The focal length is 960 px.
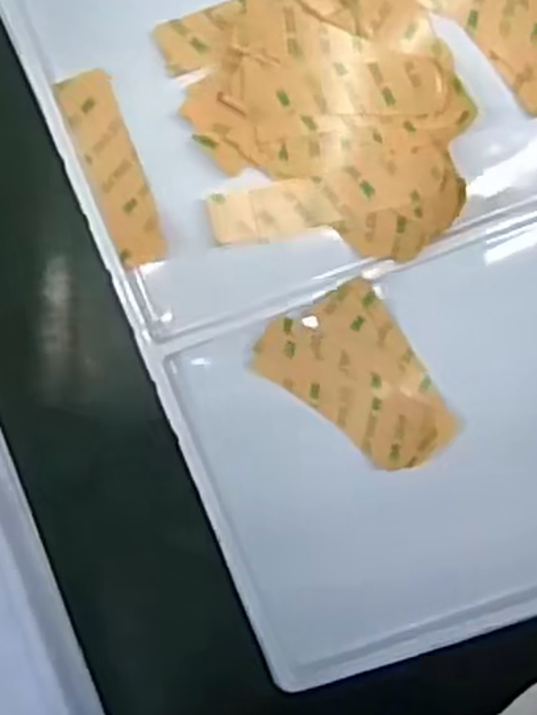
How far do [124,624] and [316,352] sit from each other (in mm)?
157

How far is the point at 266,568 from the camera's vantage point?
16.50 inches

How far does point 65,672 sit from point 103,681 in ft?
0.07

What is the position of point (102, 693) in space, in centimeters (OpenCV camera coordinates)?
(-7.5, 15.3, 44.3)

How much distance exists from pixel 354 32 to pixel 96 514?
238mm

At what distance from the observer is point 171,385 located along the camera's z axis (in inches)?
16.04

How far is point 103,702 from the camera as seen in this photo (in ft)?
1.45

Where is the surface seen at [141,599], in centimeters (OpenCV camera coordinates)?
(-5.8, 11.2, 44.8)

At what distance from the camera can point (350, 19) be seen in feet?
1.24

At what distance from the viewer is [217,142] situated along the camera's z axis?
0.38 m

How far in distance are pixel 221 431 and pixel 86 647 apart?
0.12m

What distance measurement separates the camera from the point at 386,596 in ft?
1.40

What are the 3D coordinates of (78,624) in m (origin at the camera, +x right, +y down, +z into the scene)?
(-0.085, 0.121, 0.440)

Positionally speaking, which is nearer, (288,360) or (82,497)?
(288,360)

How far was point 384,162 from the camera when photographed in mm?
385

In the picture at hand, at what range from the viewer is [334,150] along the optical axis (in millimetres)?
390

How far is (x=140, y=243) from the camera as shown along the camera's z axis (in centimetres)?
40.1

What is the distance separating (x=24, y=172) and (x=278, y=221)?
12.2cm

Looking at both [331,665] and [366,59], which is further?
[331,665]

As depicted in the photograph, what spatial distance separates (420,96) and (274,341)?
4.46 inches
